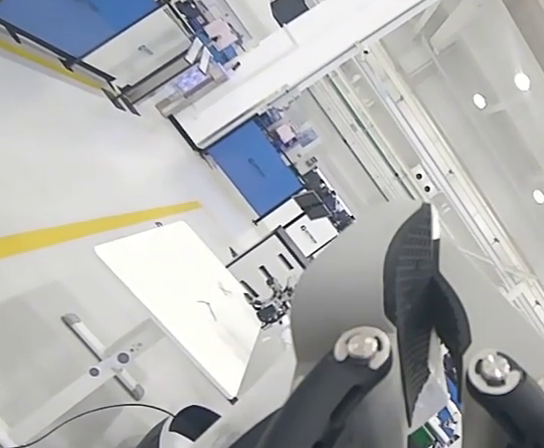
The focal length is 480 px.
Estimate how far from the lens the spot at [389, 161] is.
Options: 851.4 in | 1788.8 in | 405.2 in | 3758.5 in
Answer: 405.2 in
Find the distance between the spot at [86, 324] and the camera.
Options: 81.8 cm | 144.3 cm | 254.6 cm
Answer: 254.6 cm
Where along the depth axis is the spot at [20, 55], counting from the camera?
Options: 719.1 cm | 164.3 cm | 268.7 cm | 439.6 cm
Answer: 439.6 cm
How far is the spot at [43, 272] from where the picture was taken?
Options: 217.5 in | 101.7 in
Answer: 101.7 in
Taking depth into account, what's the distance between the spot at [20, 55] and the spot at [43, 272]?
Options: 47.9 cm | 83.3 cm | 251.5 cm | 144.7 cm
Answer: 251.5 cm
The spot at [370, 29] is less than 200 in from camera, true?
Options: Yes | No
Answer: No
